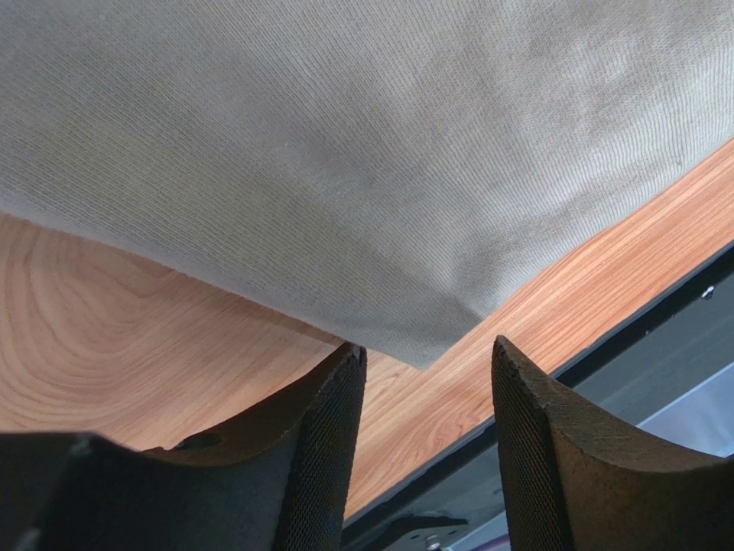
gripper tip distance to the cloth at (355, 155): 3 in
